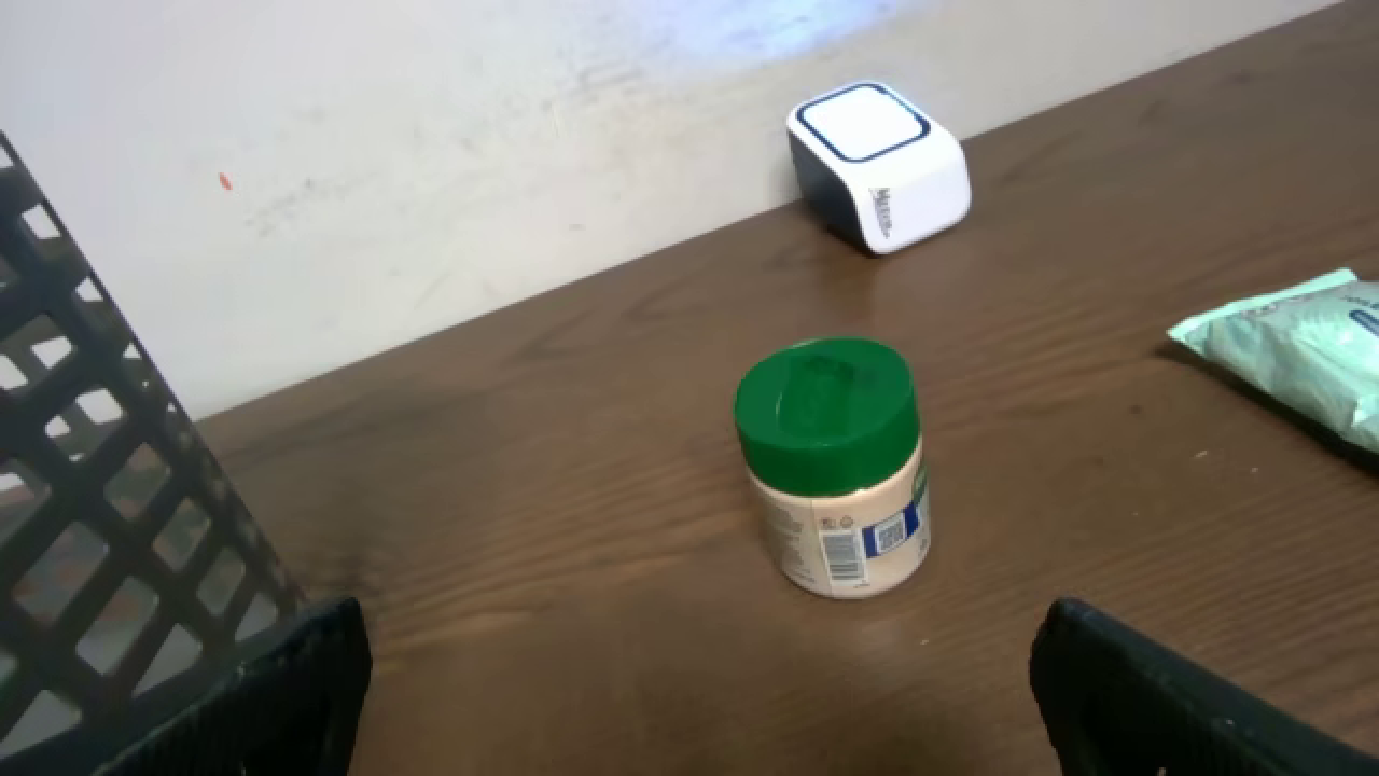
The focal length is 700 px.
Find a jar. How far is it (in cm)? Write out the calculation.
Position in the image: (826, 410)
Edges: (813, 342), (859, 595)
Apparent size = sqrt((859 - 813)^2 + (595 - 342)^2) = 257 px
Physical size ≈ 9.9 cm
Depth = focal length * physical size / apparent size = 700 * 9.9 / 257 = 27.0 cm
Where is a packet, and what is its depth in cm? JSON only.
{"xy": [1289, 337], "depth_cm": 27.8}
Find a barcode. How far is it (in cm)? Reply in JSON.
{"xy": [841, 542], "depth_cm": 25.6}
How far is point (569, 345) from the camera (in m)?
0.518
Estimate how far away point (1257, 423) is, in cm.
29.3
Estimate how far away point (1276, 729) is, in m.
0.061
